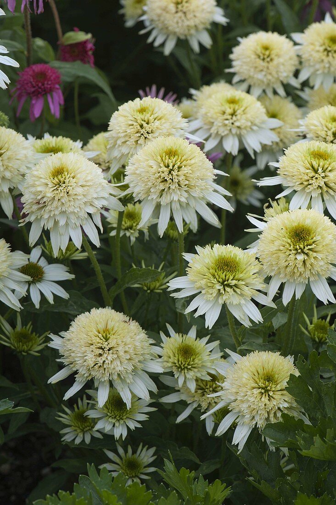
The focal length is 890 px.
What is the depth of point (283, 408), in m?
0.651
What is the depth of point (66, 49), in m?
0.959
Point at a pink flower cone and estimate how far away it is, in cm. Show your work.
Position in the image: (39, 89)
Edges: (35, 64), (40, 115)
Apparent span = √((40 - 35)² + (115 - 64)²) = 51 px
Physical span ≈ 5.0 cm
Distance = focal length · physical span / apparent span = 890 · 5.0 / 51 = 87.3 cm
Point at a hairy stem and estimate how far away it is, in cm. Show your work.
Position in the image: (97, 271)
Edges: (83, 233), (109, 305)
Apparent span = √((109 - 83)² + (305 - 233)²) = 77 px
Physical span ≈ 6.3 cm
Distance = focal length · physical span / apparent span = 890 · 6.3 / 77 = 72.8 cm
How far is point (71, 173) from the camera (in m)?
0.683
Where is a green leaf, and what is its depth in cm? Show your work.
Position in the image: (83, 74)
Edges: (51, 61), (115, 99)
Apparent span = √((115 - 51)² + (99 - 61)²) = 74 px
Physical span ≈ 7.7 cm
Distance = focal length · physical span / apparent span = 890 · 7.7 / 74 = 92.6 cm
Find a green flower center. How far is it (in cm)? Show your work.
Position in the image: (115, 407)
Edges: (110, 392), (120, 420)
Apparent span = √((120 - 110)² + (420 - 392)²) = 30 px
Physical span ≈ 2.4 cm
Distance = focal length · physical span / apparent span = 890 · 2.4 / 30 = 71.2 cm
